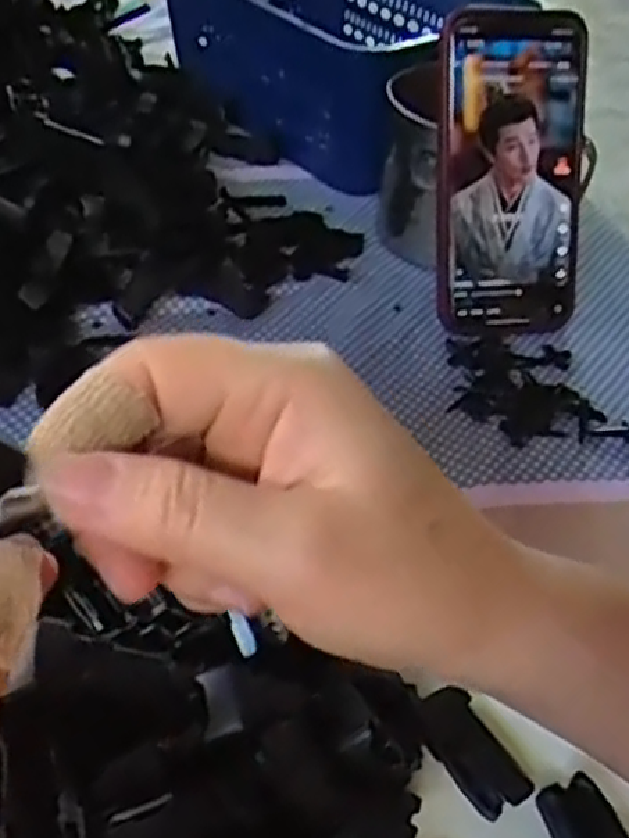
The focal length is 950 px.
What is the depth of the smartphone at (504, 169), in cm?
49.0
